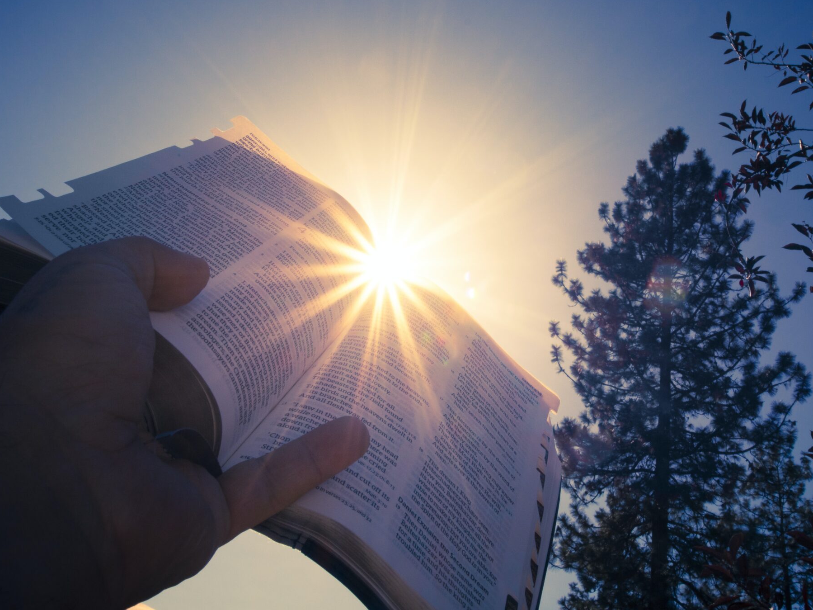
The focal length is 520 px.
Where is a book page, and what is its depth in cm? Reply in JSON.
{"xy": [242, 250], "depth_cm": 23.8}
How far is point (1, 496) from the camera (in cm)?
12.1
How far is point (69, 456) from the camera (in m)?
0.136
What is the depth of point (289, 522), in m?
0.181
